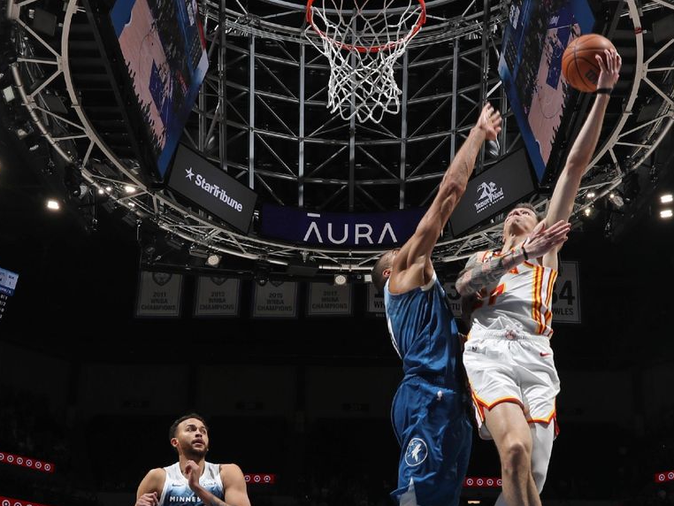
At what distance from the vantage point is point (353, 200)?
52.3 feet

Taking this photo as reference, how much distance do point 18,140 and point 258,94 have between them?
190 inches

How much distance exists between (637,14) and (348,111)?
286 inches

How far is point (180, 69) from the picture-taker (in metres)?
11.5

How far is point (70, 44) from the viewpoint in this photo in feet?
34.7

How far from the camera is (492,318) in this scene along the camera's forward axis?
13.8ft

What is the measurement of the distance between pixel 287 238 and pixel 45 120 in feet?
14.7

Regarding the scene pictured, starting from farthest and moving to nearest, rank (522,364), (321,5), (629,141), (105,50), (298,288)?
(298,288) → (321,5) → (629,141) → (105,50) → (522,364)

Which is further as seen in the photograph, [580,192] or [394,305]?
[580,192]

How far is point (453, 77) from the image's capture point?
15.0 meters

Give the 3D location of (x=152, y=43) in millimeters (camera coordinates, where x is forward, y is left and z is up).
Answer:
(10634, 2326, 2639)

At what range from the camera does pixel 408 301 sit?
4.25 metres

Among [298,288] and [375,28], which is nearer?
[375,28]

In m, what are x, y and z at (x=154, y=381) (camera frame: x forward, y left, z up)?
(21.94, 4.75, -3.34)

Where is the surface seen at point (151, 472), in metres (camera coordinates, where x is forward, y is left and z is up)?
(5.34, 1.17, -1.39)

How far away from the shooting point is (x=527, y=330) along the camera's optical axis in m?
4.16

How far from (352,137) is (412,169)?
8.37 feet

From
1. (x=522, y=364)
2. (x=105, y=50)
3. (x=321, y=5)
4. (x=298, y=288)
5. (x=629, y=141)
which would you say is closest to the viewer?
(x=522, y=364)

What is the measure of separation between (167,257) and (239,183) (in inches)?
111

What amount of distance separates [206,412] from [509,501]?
18436mm

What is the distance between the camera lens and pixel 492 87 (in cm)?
1592

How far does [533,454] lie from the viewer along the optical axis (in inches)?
153

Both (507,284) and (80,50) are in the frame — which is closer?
(507,284)
